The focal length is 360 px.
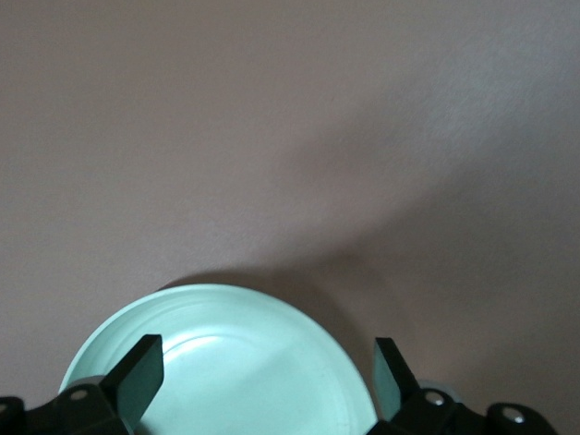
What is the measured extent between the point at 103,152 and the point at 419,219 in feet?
0.696

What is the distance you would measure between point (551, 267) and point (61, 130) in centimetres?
33.1

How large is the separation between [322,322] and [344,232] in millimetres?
60

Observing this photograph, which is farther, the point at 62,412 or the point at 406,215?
the point at 406,215

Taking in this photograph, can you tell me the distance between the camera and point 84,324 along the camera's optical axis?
0.241 metres

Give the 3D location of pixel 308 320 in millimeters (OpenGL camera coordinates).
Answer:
(11, -60, -205)

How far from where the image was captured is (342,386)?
214mm

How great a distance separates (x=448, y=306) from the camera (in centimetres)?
22.4

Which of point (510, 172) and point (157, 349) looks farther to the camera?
point (510, 172)

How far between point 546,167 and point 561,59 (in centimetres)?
6.6

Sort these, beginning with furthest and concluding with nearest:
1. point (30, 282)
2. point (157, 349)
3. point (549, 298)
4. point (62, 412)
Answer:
1. point (30, 282)
2. point (549, 298)
3. point (157, 349)
4. point (62, 412)

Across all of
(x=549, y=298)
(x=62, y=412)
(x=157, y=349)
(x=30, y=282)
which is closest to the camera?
(x=62, y=412)

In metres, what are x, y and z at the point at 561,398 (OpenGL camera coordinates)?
(0.170, -0.113, -0.219)

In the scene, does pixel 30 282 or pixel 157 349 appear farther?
pixel 30 282

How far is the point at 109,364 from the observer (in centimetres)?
22.7

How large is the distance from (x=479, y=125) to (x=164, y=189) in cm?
20.5

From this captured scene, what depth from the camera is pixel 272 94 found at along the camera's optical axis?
231 millimetres

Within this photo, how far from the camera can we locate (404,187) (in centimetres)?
22.5

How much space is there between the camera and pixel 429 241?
225 millimetres

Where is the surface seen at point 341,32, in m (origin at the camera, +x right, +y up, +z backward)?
(0.033, 0.117, -0.228)

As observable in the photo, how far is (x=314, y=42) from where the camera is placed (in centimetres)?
22.9

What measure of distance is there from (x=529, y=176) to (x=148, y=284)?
0.254 metres

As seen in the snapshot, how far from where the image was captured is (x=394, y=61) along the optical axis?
22.5 cm
